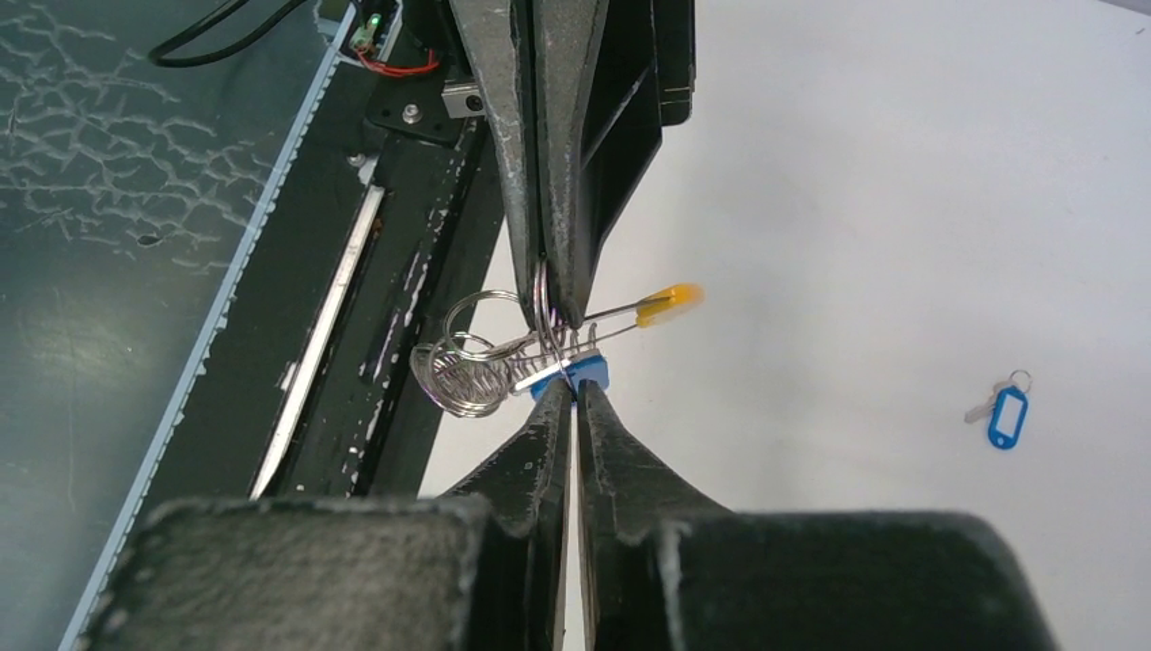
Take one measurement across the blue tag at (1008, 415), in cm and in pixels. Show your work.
Physical size ≈ 4.9 cm
Endpoints: (998, 448), (1017, 387)
Size in the image = sqrt((1017 - 998)^2 + (448 - 387)^2) = 64 px
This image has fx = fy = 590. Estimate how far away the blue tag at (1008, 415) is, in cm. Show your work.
Distance = focal length * physical size / size in the image = 590 * 4.9 / 64 = 45.2 cm
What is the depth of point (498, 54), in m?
0.127
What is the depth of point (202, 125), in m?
0.420
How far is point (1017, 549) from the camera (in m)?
0.405
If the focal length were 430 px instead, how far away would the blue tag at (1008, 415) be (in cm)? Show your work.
Distance = focal length * physical size / size in the image = 430 * 4.9 / 64 = 32.9 cm
